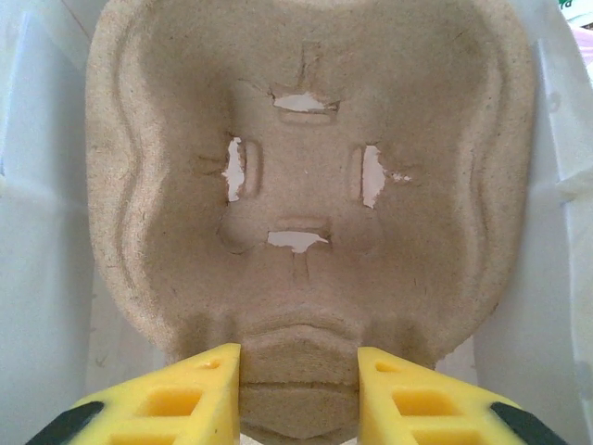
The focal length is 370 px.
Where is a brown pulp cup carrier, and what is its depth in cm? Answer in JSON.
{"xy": [306, 185], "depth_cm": 12.1}
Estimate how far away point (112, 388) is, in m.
0.069
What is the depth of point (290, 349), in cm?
8.2
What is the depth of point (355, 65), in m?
0.104
